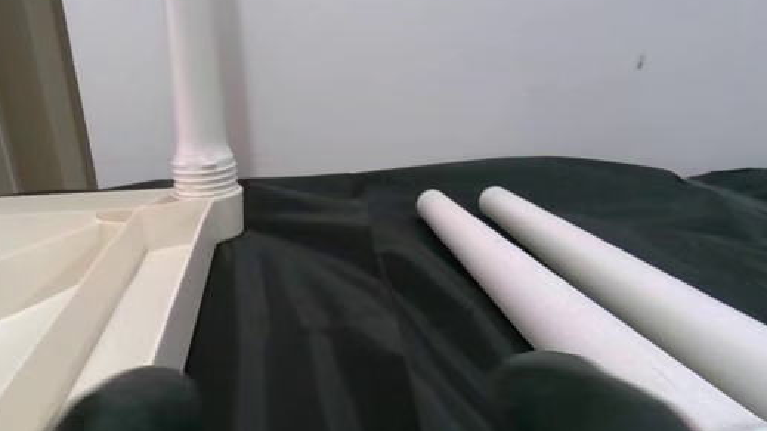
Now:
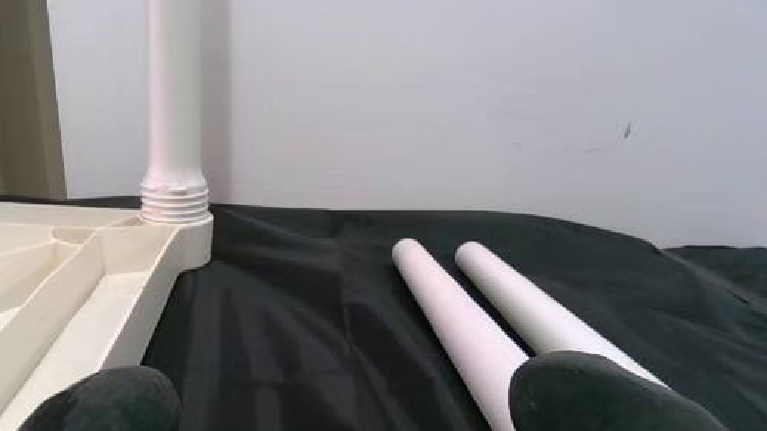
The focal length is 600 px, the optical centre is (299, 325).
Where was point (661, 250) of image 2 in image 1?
[684, 178]
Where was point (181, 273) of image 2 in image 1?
[218, 244]
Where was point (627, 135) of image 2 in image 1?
[640, 66]
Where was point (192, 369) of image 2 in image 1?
[244, 323]
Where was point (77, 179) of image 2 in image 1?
[107, 169]
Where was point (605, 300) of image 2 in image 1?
[631, 227]
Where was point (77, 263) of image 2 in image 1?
[124, 240]
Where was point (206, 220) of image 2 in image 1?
[236, 191]
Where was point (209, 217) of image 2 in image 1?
[239, 188]
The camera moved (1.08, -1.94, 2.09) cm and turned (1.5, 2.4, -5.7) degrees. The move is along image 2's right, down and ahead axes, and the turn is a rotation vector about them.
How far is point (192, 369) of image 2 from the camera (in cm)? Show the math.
Match in image 1: (244, 323)
Lens distortion: small
Without the rotation = (244, 323) rotated by (-1.5, -2.4, 5.7) degrees = (218, 332)
Shift in y = 332 - 369 = -37 px
Pixels from centre = 332 - 325 = 7 px
Depth = (focal length · move down - pixels from centre · move ahead) / shift = (600 · (-1.94) - 7 · 2.09) / (-37) = (-1164 - 14.63) / (-37) = -1178.63 / (-37) = 31.9 cm
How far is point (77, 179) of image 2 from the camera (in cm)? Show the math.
Match in image 1: (107, 169)
Lens distortion: small
Without the rotation = (107, 169) rotated by (-1.5, -2.4, 5.7) degrees = (96, 164)
Shift in x = 96 - 77 = 19 px
Pixels from centre = 96 - 299 = -203 px
Depth = (focal length · move right - pixels from centre · move ahead) / shift = (600 · 1.08 - (-203) · 2.09) / 19 = (648 - (-424.27)) / 19 = 1072.27 / 19 = 56.4 cm
